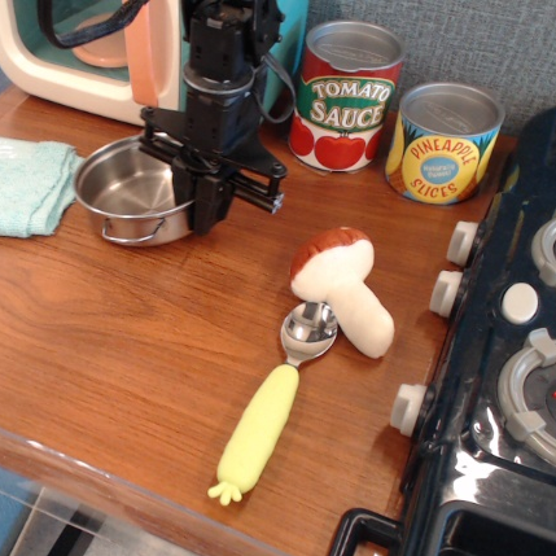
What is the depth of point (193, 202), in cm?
51.2
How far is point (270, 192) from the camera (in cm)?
46.6
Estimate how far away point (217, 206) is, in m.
0.48
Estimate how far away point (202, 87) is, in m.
0.43
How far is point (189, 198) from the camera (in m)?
0.50
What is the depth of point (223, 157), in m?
0.46
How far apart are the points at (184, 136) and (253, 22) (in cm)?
8.9
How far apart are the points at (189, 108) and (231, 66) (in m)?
0.04
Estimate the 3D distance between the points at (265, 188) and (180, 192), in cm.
5.6
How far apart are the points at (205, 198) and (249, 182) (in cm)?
3.0
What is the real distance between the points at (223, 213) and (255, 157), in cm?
6.3
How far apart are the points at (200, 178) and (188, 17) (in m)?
0.11
